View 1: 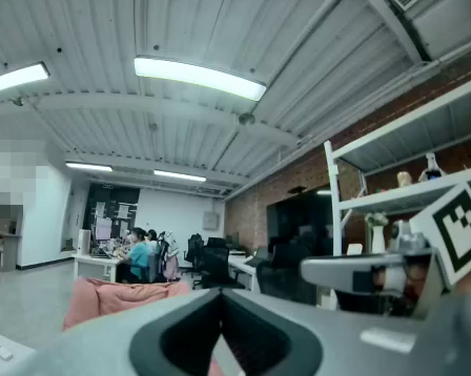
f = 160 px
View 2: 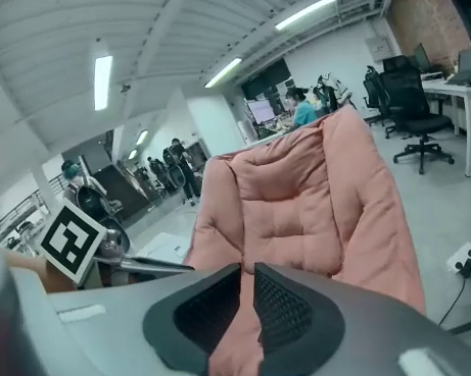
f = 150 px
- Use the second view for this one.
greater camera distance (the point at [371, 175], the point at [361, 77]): the point at [361, 77]
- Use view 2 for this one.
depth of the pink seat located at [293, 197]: 0.53 meters
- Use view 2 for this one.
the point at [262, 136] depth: 1.99 meters
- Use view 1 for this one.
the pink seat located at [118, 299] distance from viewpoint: 0.54 meters
